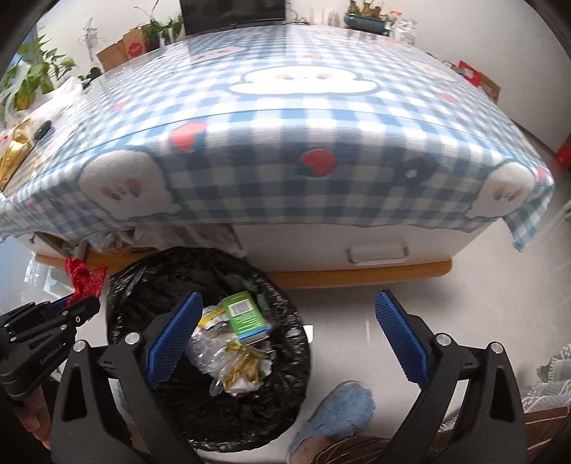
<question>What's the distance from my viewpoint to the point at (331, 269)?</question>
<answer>approximately 0.369 metres</answer>
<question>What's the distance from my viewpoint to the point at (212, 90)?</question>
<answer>approximately 0.140 metres</answer>
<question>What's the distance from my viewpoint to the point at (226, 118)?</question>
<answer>approximately 0.113 metres</answer>
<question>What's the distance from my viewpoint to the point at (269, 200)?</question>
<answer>approximately 0.153 metres</answer>
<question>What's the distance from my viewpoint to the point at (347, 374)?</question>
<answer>approximately 0.422 metres</answer>
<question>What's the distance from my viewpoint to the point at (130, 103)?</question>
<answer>approximately 0.152 metres</answer>
